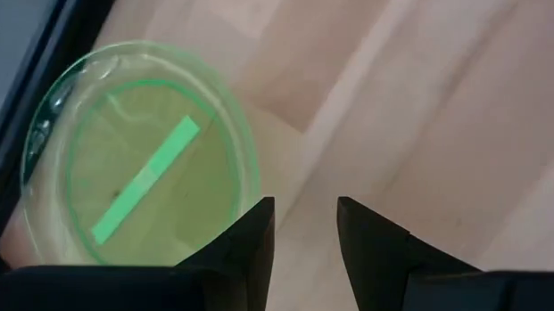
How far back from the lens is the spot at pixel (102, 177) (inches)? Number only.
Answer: 7.2
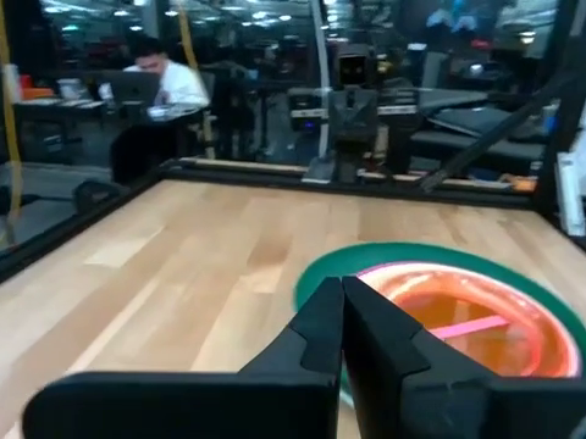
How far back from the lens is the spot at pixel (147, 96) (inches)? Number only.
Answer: 83.4
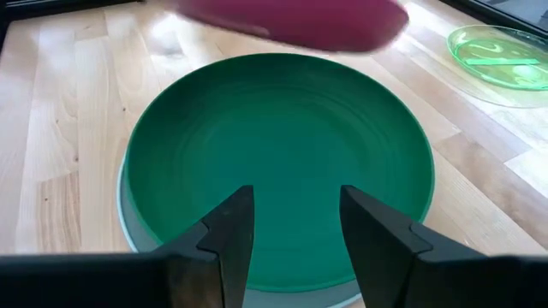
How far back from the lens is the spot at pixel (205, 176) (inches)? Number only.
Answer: 9.3
